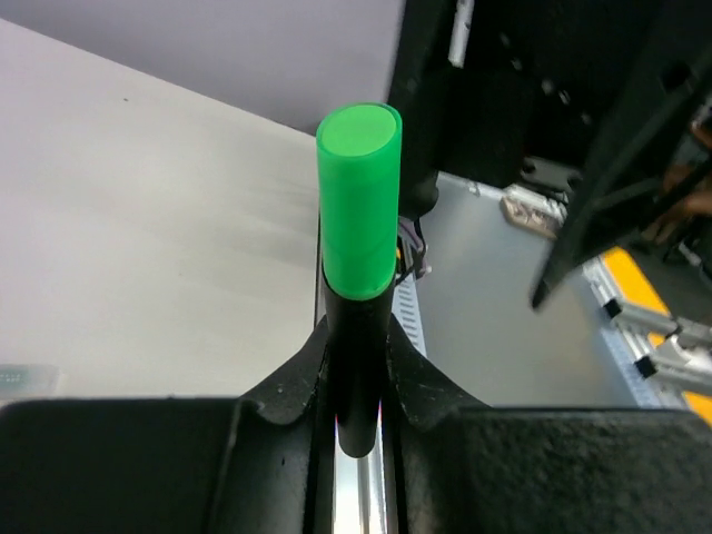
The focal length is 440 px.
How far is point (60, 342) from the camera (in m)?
0.33
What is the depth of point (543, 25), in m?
0.17
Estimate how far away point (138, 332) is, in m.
0.37
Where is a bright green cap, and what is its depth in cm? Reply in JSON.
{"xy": [359, 136], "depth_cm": 7.8}
